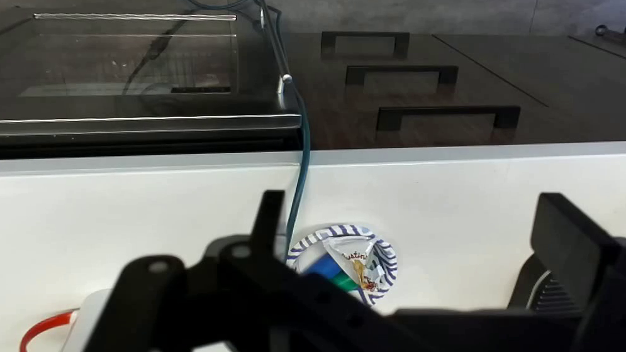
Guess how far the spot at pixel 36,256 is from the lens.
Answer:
I'd say 54.6 cm.
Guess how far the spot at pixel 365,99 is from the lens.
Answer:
I'd say 77.3 cm.
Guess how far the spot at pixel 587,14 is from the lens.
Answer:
I'd say 140.2 cm.
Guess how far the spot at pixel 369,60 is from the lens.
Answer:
I'd say 99.0 cm.
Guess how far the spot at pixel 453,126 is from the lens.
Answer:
I'd say 65.2 cm.
